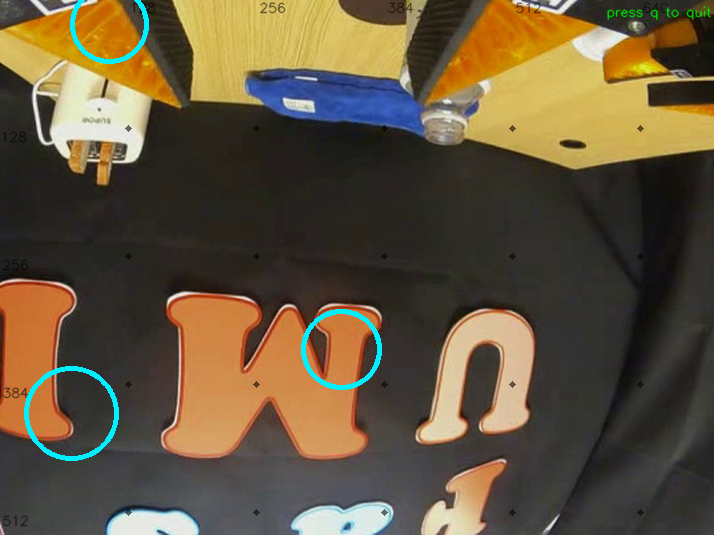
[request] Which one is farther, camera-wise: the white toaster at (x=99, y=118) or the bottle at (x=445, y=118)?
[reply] the white toaster
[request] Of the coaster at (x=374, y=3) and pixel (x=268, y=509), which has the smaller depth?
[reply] the coaster at (x=374, y=3)
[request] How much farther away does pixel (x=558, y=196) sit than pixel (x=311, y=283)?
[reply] 20.1 centimetres
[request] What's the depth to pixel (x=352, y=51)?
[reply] 49.7 centimetres
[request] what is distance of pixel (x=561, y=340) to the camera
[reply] 93.7 centimetres
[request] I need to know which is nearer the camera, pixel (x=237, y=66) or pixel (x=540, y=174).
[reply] pixel (x=237, y=66)
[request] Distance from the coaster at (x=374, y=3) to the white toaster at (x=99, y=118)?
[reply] 33.2 centimetres
